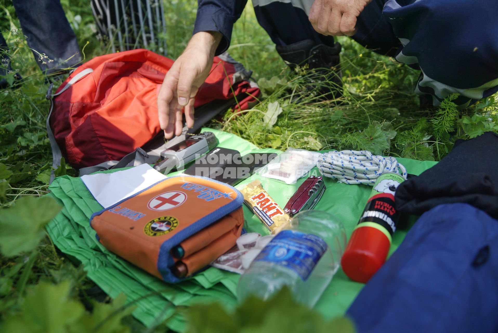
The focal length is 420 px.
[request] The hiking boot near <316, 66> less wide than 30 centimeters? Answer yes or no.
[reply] Yes
